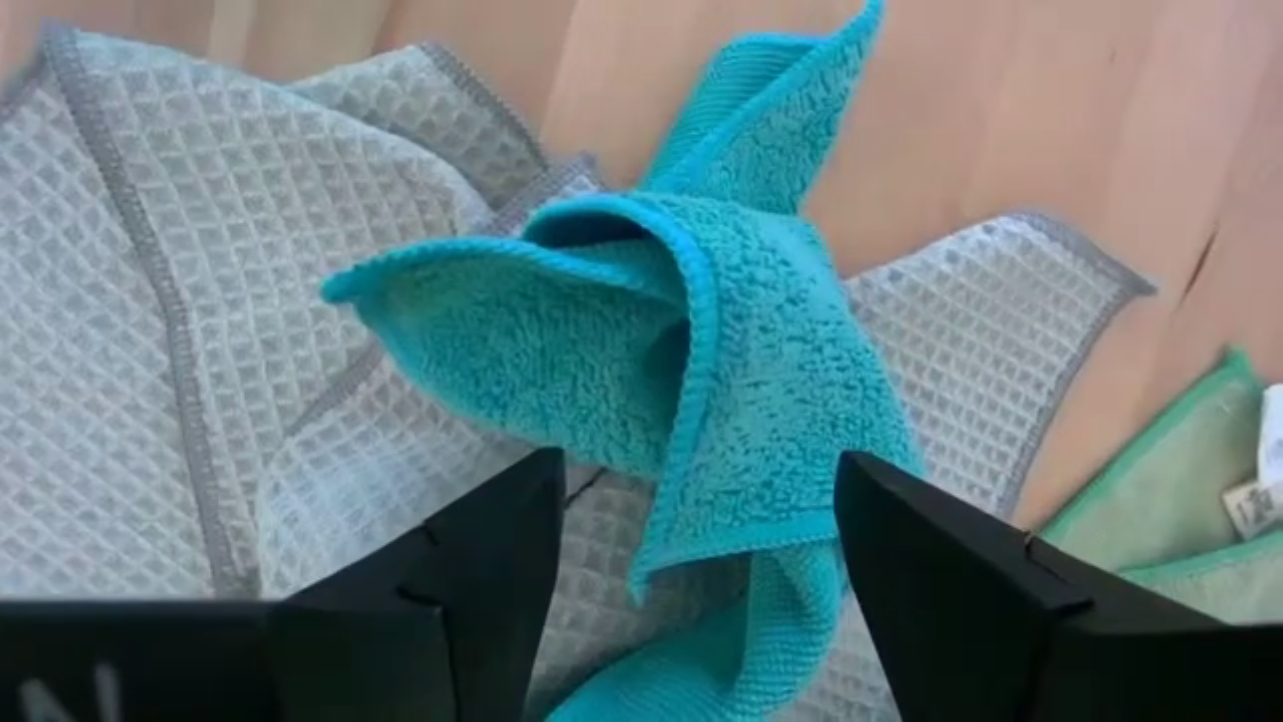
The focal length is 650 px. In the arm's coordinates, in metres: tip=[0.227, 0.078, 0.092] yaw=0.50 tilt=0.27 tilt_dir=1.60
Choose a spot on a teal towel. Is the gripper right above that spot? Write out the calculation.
Teal towel: at (742, 394)
Where the gripper would land: (687, 454)
Offset right in the image ≈ 0.011 m
Offset up in the image ≈ 0.012 m
Image right, in the arm's axes = (cos(yaw), sin(yaw)) = (cos(0.50), sin(0.50)) = (0.878, 0.479)
Image up, in the arm's axes = (-sin(yaw), cos(yaw)) = (-0.479, 0.878)
Move = offset right × image right + offset up × image up = 0.011 × (0.878, 0.479) + 0.012 × (-0.479, 0.878) = (0.004, 0.016) m
Goal = tip + move = (0.227, 0.078) + (0.004, 0.016) = (0.231, 0.094) m
Distance to move = √(0.004² + 0.016²) = 0.016 m
Lined up (within 0.02 m)? 0.016 < 0.02, so yes
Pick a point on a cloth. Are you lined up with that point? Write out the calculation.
Cloth: at (1147, 524)
Where the gripper would land: (687, 454)
Offset right in the image ≈ 0.195 m
Offset up in the image ≈ -0.055 m
Image right, in the arm's axes = (cos(yaw), sin(yaw)) = (cos(0.50), sin(0.50)) = (0.878, 0.479)
Image up, in the arm's axes = (-sin(yaw), cos(yaw)) = (-0.479, 0.878)
Move = offset right × image right + offset up × image up = 0.195 × (0.878, 0.479) + (-0.055) × (-0.479, 0.878) = (0.198, 0.045) m
Goal = tip + move = (0.227, 0.078) + (0.198, 0.045) = (0.425, 0.123) m
Distance to move = √(0.198² + 0.045²) = 0.203 m
Lined up (within 0.02 m)? 0.203 ≥ 0.02, so no
